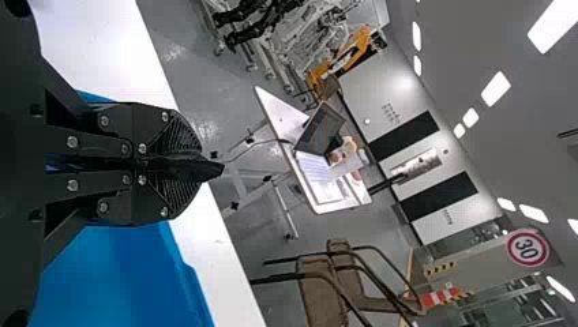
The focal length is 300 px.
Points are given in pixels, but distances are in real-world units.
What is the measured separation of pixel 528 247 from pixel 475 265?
11.259 ft

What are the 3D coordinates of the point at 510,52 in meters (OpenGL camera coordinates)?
(2.724, 1.381, -3.684)

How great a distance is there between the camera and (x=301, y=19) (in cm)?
486.8

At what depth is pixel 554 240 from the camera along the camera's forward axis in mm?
5809

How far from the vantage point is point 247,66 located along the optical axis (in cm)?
361.2

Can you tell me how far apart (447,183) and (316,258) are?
8.23m

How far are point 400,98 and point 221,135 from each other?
6930 mm

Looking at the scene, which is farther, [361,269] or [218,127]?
[218,127]

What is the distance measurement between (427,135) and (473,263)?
3486 millimetres

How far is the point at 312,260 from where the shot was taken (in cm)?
150.1

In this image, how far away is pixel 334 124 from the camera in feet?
4.64

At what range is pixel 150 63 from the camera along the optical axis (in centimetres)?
56.9

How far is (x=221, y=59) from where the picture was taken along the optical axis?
3181mm

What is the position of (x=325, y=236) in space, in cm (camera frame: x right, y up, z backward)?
(32.2, -76.3, -303.6)

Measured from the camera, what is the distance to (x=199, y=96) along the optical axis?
242.0 cm

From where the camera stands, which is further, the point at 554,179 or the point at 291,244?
the point at 554,179

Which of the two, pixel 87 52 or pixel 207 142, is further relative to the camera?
pixel 207 142

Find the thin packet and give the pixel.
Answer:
(210, 169)
